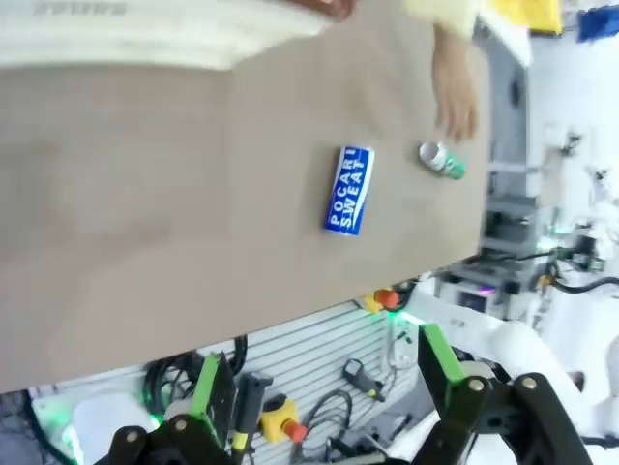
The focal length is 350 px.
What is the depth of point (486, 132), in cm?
90.6
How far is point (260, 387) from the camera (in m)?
0.637
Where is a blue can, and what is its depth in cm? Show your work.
Position in the image: (349, 190)
Opposite edges: (340, 234), (358, 147)
Size in pixels = √((358 − 340)² + (234 − 147)²) = 89 px
Physical size ≈ 13.0 cm
Depth = focal length × physical size / size in pixels = 350 × 13.0 / 89 = 51.1 cm
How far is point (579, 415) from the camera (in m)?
0.545
